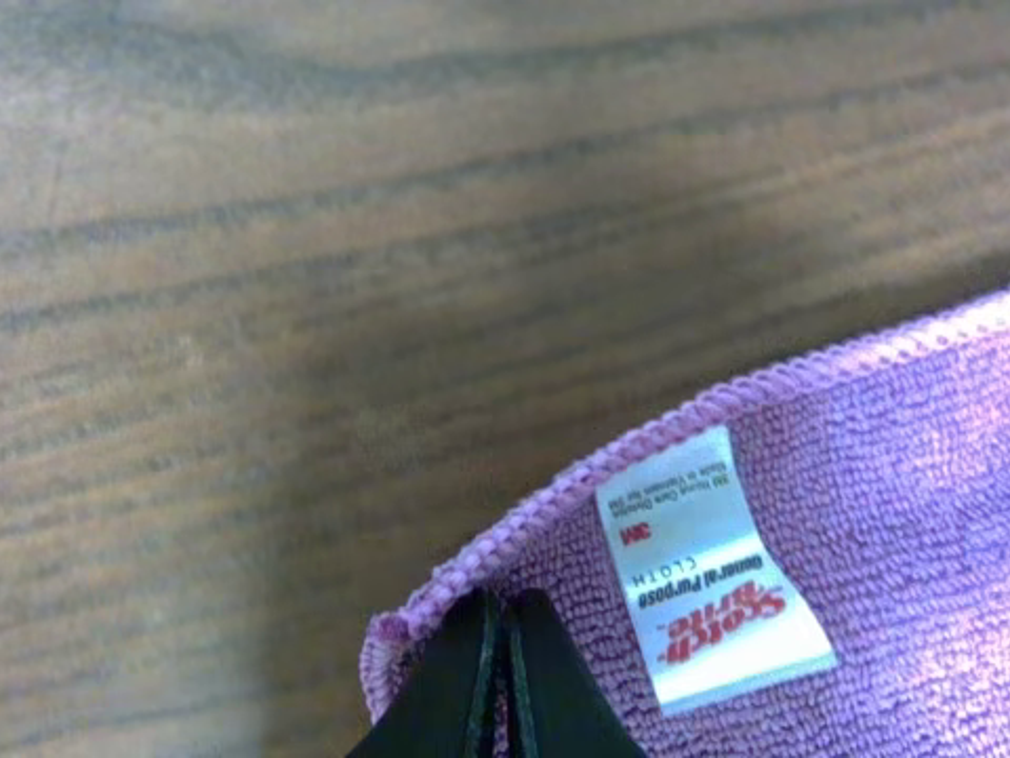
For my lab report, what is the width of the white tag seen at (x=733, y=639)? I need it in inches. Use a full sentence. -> The true width of the white tag seen at (x=733, y=639) is 0.9 inches.
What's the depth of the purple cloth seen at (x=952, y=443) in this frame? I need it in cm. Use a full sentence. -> The distance between the lens and the purple cloth seen at (x=952, y=443) is 9.7 centimeters.
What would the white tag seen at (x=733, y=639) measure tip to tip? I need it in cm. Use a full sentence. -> At its longest, the white tag seen at (x=733, y=639) measures roughly 3.6 centimeters.
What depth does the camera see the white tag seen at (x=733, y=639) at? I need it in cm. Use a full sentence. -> The distance from the camera to the white tag seen at (x=733, y=639) is 9.8 centimeters.
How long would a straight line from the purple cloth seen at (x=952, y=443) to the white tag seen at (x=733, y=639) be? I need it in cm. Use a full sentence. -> The 3D distance between the purple cloth seen at (x=952, y=443) and the white tag seen at (x=733, y=639) comes to 4.2 centimeters.
